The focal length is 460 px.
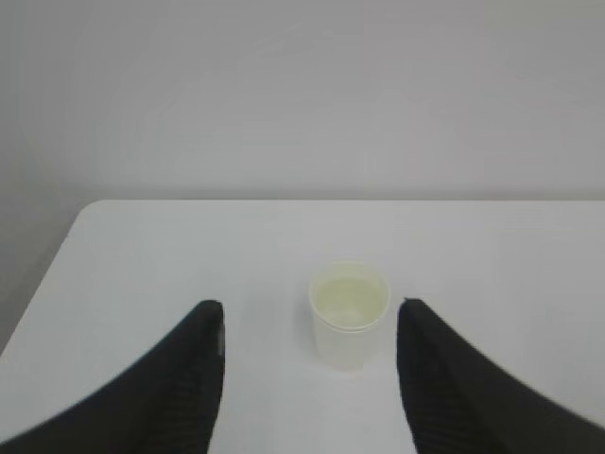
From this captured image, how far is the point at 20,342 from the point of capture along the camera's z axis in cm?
46.9

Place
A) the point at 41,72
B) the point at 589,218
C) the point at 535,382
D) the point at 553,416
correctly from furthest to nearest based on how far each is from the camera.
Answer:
1. the point at 589,218
2. the point at 41,72
3. the point at 535,382
4. the point at 553,416

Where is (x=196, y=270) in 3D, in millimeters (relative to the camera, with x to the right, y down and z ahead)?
(-124, 68, 544)

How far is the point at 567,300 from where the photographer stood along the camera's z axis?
0.52 metres

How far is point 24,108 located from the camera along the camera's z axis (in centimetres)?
56.4

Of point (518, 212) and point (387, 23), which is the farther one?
point (518, 212)

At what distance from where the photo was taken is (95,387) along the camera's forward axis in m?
0.43

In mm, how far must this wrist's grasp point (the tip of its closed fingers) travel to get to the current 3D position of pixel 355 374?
351

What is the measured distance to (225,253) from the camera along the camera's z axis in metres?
0.56

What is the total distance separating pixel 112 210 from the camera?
624 mm

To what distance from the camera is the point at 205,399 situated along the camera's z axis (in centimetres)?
10.2

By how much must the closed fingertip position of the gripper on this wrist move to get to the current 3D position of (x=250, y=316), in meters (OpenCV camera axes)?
(-0.057, 0.079, 0.375)

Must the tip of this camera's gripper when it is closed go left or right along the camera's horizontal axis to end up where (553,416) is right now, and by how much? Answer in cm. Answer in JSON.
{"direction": "right", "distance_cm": 3.5}

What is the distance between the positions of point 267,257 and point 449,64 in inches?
11.91

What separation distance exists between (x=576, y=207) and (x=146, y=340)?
56.7 centimetres

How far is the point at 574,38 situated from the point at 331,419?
1.502ft

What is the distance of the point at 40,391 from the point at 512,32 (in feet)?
1.91

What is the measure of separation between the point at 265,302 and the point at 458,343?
0.43 m

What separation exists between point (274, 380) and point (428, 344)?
37.4cm

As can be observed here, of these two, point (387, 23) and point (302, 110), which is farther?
point (302, 110)

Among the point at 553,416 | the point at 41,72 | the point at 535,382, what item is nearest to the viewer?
the point at 553,416

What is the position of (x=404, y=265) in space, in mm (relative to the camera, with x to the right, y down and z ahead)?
(121, 63, 553)

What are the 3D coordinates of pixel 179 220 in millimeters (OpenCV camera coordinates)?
(-161, 12, 609)

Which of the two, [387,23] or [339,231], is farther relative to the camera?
[339,231]

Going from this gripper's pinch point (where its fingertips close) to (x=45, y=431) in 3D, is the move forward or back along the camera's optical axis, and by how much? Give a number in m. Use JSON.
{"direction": "back", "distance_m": 0.055}

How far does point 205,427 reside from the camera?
4.04 inches

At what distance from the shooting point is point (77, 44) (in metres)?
0.51
